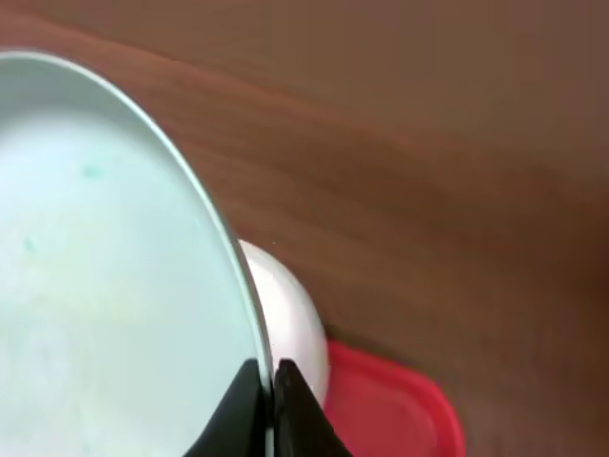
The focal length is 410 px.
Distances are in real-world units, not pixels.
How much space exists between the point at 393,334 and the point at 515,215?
172mm

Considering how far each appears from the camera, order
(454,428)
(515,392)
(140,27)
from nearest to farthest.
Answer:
(454,428) < (515,392) < (140,27)

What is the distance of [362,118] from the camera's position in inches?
16.62

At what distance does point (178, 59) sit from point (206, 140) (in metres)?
0.103

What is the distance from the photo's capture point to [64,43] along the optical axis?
1.330ft

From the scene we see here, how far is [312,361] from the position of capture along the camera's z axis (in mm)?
288

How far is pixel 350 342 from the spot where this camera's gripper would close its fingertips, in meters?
0.248

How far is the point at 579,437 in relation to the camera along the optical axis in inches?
13.08

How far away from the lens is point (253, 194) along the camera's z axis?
370 mm

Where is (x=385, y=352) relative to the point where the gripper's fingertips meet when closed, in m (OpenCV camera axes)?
(0.072, 0.064, 0.239)

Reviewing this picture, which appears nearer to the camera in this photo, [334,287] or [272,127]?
[334,287]

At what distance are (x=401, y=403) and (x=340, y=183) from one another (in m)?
0.192

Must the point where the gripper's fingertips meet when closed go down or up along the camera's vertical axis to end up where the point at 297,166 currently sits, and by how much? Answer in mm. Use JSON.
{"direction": "up", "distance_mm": 92}

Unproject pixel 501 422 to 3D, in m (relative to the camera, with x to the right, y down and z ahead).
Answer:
(0.150, 0.148, 0.327)

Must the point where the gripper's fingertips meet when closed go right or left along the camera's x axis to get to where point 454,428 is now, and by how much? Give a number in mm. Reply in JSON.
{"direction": "right", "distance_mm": 116}

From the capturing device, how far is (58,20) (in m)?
0.406

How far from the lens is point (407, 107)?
40.9 cm

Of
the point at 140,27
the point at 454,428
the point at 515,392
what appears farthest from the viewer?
the point at 140,27

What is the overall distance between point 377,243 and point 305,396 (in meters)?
0.305

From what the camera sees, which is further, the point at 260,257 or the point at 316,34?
the point at 316,34

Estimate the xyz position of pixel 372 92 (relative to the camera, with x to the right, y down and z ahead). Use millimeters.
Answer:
(64, -131, 401)

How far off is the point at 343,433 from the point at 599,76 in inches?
13.06

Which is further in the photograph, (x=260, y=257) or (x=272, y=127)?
(x=272, y=127)

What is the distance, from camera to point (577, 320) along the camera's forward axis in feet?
1.216

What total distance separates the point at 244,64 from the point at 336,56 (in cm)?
9.5

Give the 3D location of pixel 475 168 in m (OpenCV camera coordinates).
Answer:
(0.166, -0.059, 0.418)

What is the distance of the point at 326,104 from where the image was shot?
423 millimetres
